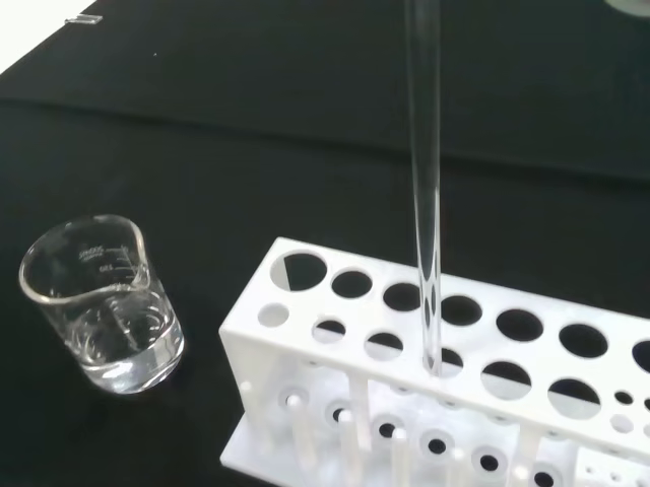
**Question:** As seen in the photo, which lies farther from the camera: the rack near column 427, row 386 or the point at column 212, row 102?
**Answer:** The point at column 212, row 102

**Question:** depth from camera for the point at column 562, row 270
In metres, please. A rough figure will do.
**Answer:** Roughly 0.43 metres

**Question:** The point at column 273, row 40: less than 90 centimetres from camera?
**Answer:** Yes

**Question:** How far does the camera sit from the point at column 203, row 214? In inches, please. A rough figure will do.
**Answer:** Roughly 20 inches

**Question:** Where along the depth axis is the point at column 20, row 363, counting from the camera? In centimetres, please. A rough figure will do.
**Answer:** Roughly 42 centimetres

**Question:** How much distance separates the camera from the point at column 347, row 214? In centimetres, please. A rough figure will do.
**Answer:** Roughly 50 centimetres

